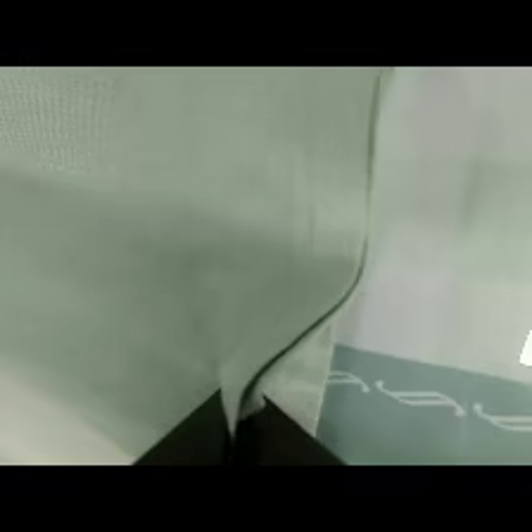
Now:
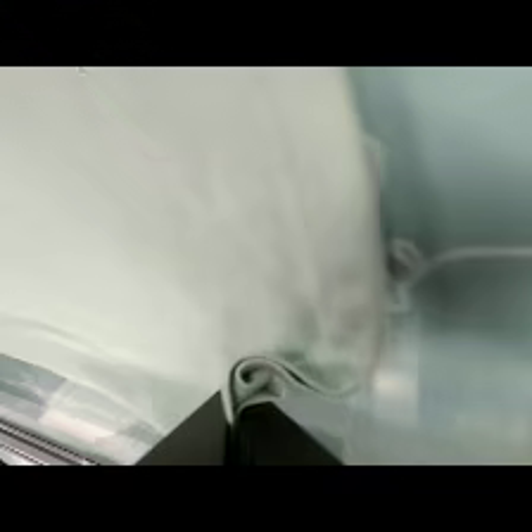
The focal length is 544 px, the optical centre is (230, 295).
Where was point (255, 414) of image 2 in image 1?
on the gripper
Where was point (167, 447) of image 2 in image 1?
on the gripper
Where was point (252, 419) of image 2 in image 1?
on the gripper
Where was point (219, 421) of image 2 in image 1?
on the gripper
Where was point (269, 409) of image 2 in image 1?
on the gripper
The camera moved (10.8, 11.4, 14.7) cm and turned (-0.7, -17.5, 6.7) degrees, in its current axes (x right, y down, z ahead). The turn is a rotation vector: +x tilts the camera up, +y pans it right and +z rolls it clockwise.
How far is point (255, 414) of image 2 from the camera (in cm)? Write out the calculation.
In image 1: it moves with the camera, so can't triangulate
Estimated depth ≈ 16.6 cm
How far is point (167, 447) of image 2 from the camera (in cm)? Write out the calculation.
In image 1: it moves with the camera, so can't triangulate
Estimated depth ≈ 14.0 cm
